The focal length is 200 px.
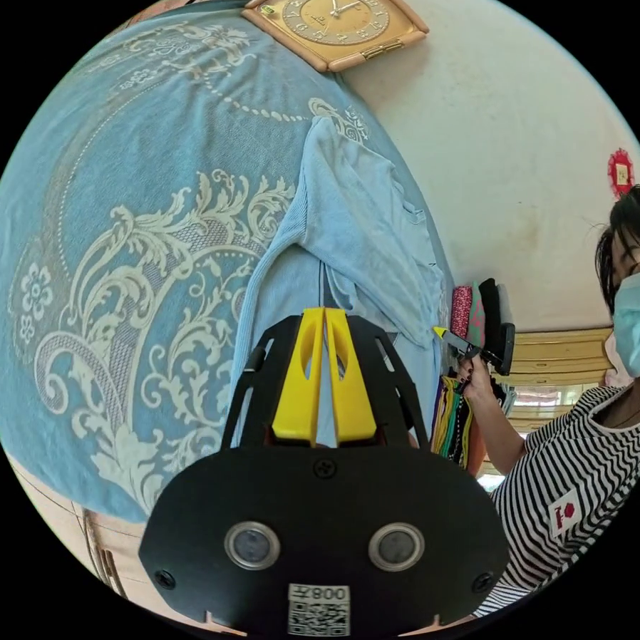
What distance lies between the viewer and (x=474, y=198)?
61.0 cm

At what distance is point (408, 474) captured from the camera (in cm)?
4.4

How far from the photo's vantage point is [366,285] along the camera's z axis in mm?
313

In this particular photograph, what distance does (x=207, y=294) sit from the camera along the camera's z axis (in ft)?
0.55

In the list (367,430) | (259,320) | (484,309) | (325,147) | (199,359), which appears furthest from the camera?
(484,309)

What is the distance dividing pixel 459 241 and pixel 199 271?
1164 mm

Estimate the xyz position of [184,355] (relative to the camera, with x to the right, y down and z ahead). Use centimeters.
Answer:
(-11.9, 3.2, 15.1)

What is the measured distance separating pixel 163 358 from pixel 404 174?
0.82m

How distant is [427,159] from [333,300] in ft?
2.52

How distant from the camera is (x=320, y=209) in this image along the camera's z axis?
0.24m

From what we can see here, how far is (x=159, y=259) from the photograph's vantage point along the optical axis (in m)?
0.13

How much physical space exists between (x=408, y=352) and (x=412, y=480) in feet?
1.62

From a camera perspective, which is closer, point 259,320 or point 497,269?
point 259,320

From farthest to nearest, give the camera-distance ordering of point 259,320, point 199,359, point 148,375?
point 259,320
point 199,359
point 148,375

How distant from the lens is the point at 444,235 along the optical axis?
0.86 meters

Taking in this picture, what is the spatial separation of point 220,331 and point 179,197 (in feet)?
0.45

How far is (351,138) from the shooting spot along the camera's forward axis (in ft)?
1.14

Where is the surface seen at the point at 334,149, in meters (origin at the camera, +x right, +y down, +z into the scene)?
(0.027, -0.330, 0.301)

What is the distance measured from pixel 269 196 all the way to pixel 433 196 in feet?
2.76

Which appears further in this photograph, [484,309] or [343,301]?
[484,309]

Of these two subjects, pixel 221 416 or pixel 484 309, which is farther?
pixel 484 309

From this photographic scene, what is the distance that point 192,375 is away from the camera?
15.5 centimetres

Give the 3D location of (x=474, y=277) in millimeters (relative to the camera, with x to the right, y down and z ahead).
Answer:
(998, -270, 1042)
